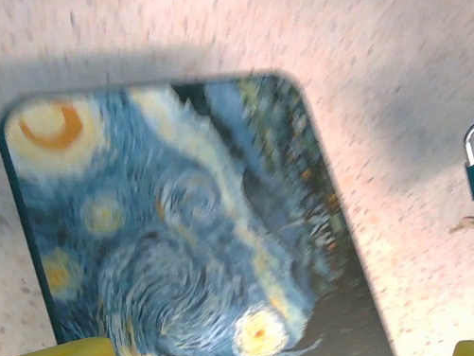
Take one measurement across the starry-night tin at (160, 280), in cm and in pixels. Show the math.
Real size ≈ 12.6 cm
Edges: (50, 314), (347, 225)
Size in pixels = √((347 - 50)² + (314 - 225)²) = 310 px
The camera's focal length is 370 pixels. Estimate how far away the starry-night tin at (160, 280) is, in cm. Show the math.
Depth = focal length · real size / size in pixels = 370 · 12.6 / 310 = 15.0 cm
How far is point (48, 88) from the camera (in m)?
0.21
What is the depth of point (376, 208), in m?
0.28
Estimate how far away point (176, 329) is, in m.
0.14
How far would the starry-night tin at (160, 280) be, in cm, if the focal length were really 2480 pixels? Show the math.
Depth = focal length · real size / size in pixels = 2480 · 12.6 / 310 = 100.8 cm
